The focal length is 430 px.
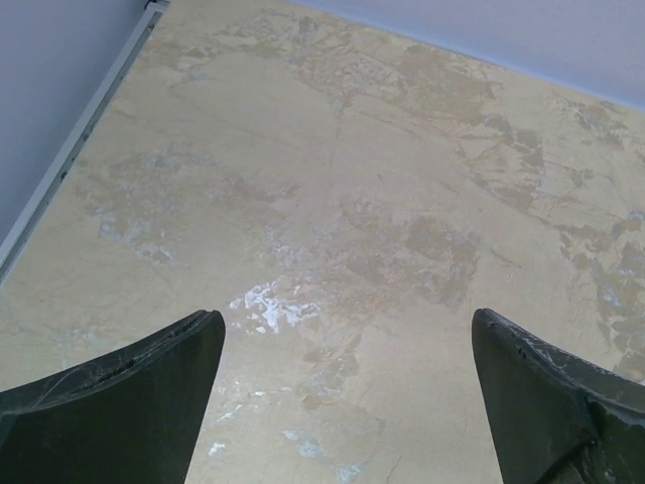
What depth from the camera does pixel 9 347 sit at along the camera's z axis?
377mm

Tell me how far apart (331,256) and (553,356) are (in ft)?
1.037

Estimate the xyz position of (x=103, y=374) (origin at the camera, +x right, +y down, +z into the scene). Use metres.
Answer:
(-0.044, 0.027, 0.092)

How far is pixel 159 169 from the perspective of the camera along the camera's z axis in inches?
17.04

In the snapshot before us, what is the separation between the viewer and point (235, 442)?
13.93 inches

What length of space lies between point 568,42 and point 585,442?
50.4 centimetres

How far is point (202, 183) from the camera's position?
0.429 meters

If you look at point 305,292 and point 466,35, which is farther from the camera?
point 466,35

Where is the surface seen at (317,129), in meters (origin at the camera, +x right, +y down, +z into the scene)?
(-0.004, -0.116, 0.452)

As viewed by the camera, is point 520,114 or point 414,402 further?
point 520,114

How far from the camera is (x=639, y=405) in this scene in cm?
6.3

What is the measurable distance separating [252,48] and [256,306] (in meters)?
0.284

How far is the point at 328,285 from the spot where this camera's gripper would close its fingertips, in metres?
0.250

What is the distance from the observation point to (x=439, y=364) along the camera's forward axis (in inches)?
14.76

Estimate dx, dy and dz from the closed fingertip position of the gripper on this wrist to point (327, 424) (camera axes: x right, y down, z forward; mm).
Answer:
(-4, 124, 210)

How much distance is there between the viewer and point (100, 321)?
1.263 ft

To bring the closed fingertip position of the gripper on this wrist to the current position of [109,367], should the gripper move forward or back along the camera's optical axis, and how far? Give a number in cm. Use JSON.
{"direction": "back", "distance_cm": 5.3}

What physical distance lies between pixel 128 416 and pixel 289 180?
0.352 m

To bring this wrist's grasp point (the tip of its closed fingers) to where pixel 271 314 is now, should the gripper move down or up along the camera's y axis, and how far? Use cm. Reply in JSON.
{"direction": "down", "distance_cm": 3.7}

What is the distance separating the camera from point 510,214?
1.392 ft

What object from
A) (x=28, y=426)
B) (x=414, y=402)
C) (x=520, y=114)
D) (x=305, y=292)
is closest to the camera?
(x=28, y=426)

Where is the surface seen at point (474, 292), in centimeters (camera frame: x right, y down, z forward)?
(14.4, 4.8, 39.7)

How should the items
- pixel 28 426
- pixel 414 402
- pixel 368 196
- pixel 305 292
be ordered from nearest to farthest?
pixel 28 426, pixel 414 402, pixel 305 292, pixel 368 196

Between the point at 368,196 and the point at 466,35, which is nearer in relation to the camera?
the point at 368,196

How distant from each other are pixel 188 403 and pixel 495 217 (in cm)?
37.3

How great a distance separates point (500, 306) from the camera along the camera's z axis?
15.46 inches

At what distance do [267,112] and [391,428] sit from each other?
327 mm
